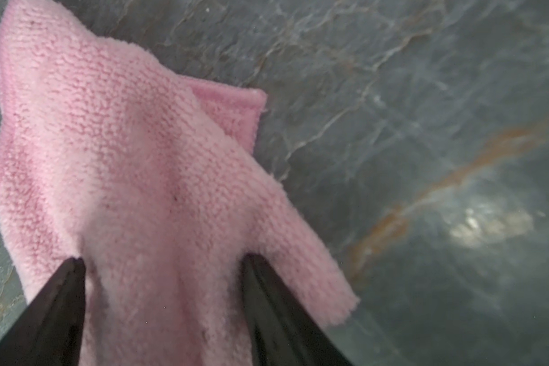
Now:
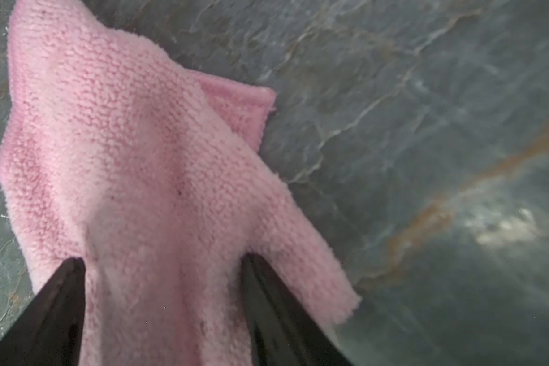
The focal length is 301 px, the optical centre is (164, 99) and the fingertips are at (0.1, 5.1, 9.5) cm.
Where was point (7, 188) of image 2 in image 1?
out of view
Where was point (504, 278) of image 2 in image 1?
[454, 283]
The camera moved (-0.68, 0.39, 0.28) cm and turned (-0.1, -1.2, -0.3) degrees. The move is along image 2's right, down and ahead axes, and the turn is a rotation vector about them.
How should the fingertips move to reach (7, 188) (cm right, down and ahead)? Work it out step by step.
Same point in image 1: out of view, so can't triangulate
Depth ≈ 12.3 cm
Right of the camera ≈ -6.4 cm
Down from the camera ≈ 3.4 cm
Offset = (right, down, depth) - fingertips = (-6.4, 3.4, 12.3) - (0.1, 5.1, 9.5) = (-6.5, -1.7, 2.8) cm
Would the fingertips close on that exact spot? no
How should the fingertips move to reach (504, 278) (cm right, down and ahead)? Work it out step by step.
Same point in image 1: (454, 283)
Lens distortion: small
Corrected for the turn = (454, 283) rotated by (0.1, 1.2, 0.3) degrees = (465, 288)
Disparity in x = 465 - 504 = -39 px
Pixels from centre = 465 - 164 = 301 px
Depth = (focal length × move right - pixels from centre × move ahead) / disparity = (301 × (-0.68) - 301 × 0.28) / (-39) = (-204.68 - 84.28) / (-39) = -288.96 / (-39) = 7.4 cm
Right of the camera ≈ 8.4 cm
Down from the camera ≈ 4.1 cm
Offset = (right, down, depth) - fingertips = (8.4, 4.1, 7.4) - (0.1, 5.1, 9.5) = (8.3, -1.0, -2.1) cm
Would the fingertips close on that exact spot? no
